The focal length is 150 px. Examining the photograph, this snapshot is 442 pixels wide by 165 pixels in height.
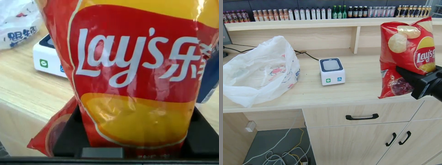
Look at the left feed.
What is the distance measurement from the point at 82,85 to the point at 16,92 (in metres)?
0.274

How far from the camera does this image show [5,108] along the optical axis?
0.275m

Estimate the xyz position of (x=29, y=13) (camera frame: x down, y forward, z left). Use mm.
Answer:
(-184, 414, 213)

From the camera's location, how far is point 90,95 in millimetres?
62

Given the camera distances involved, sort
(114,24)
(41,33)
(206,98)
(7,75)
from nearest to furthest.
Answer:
(114,24) → (206,98) → (7,75) → (41,33)

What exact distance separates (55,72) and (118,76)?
0.286 meters

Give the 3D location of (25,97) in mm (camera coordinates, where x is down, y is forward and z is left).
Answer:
(27, 279, 150)

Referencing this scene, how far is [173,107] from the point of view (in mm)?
60

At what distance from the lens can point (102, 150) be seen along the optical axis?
0.207ft

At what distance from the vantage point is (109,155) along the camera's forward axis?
6.1 cm

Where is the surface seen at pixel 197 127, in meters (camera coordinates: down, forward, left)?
(0.024, 0.075, -0.046)

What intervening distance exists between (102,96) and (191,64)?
37mm

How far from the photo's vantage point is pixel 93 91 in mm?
61

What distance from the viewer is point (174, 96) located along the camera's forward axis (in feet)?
0.194

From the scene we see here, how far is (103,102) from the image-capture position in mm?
61

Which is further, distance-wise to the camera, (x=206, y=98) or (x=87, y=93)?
(x=206, y=98)

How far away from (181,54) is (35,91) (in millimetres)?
291

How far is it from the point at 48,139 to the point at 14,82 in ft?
0.799

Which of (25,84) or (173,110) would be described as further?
(25,84)

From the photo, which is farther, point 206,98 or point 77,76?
point 206,98

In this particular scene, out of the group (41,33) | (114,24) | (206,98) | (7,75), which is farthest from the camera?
(41,33)

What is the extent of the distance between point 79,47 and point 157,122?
0.043 m

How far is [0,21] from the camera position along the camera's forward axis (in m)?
0.361
